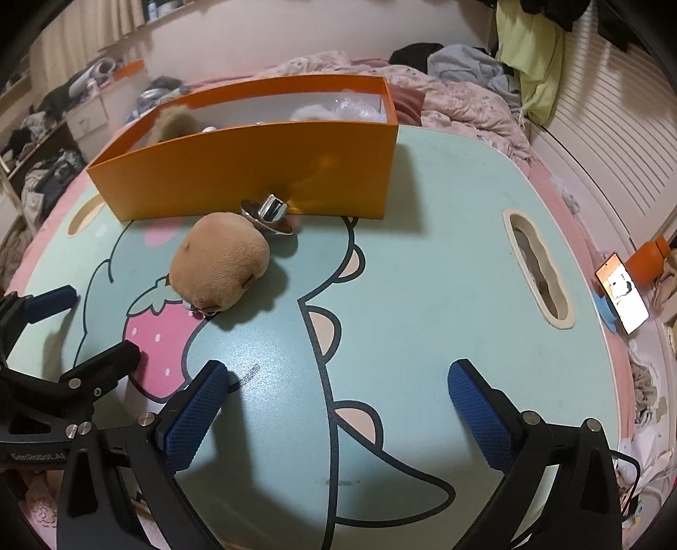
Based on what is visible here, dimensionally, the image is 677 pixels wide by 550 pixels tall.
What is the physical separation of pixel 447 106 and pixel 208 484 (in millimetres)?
869

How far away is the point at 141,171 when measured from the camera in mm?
126

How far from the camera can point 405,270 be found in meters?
0.140

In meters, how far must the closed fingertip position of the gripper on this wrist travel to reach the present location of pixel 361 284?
0.040

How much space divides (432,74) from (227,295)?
116.3 centimetres

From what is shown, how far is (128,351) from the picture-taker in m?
0.100

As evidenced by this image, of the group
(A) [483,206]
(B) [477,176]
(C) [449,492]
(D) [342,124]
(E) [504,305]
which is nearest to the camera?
(C) [449,492]

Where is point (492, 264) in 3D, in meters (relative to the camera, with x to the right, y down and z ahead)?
(0.097, -0.014, 0.142)

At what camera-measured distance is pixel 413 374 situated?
0.110 m

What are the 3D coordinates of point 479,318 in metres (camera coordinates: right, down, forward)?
(0.075, 0.016, 0.124)

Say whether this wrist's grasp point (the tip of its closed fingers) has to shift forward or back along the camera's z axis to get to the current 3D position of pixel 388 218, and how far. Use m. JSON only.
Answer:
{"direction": "forward", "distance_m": 0.033}

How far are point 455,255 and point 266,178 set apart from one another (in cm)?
12.1

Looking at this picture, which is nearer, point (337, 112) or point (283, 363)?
point (283, 363)

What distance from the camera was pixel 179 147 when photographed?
0.114m

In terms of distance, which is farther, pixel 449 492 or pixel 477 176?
pixel 477 176

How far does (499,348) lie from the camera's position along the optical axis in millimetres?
114

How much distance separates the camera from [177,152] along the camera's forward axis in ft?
0.384

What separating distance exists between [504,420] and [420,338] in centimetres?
6.1

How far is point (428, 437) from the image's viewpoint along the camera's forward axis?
94 mm

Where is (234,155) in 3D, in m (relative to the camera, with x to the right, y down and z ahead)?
(-0.057, -0.073, 0.123)

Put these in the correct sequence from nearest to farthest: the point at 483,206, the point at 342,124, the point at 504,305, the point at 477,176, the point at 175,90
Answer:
the point at 342,124 < the point at 504,305 < the point at 483,206 < the point at 477,176 < the point at 175,90

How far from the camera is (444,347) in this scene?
0.116 metres

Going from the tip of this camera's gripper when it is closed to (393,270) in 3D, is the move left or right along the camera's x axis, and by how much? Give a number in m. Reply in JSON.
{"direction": "right", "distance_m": 0.029}

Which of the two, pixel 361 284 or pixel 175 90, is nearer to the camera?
pixel 361 284

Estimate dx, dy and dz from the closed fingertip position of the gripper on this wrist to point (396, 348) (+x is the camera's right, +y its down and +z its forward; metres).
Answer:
(0.026, -0.008, -0.013)

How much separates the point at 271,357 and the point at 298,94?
0.729 feet

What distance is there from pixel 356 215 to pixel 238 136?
0.283 feet
